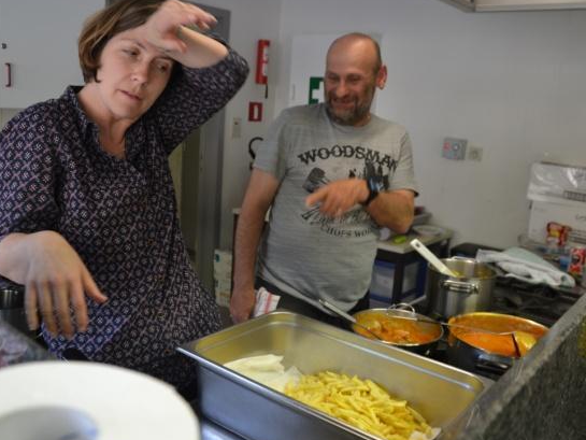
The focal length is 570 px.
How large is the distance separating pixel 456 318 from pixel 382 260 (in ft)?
5.69

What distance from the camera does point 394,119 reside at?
374cm

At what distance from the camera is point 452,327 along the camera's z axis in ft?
4.54

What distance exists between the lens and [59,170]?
104 centimetres

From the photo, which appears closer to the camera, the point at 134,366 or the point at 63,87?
the point at 134,366

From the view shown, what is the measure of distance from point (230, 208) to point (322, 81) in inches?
44.8

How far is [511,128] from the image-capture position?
328cm

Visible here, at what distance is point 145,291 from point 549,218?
252 cm

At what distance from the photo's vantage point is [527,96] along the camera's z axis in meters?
3.21

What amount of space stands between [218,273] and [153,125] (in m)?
2.80

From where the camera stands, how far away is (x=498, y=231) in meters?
3.40

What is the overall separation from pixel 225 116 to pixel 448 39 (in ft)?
5.20

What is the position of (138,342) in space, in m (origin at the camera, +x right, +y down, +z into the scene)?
(-0.30, 0.24, 1.11)

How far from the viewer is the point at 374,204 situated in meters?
1.74

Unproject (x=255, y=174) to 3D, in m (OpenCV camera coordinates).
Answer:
(-0.12, -0.15, 1.88)

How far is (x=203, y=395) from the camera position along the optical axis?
40.2 inches

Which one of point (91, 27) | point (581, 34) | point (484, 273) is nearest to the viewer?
point (91, 27)

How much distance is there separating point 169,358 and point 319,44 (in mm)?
3243

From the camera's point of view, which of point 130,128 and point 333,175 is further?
point 333,175

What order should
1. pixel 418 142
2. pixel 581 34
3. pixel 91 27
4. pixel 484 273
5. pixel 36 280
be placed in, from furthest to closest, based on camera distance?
pixel 418 142 > pixel 581 34 > pixel 484 273 > pixel 91 27 > pixel 36 280

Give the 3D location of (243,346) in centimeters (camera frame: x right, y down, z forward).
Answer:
(-10, 26, 118)

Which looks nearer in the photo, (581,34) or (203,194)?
(581,34)

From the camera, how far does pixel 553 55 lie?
311cm
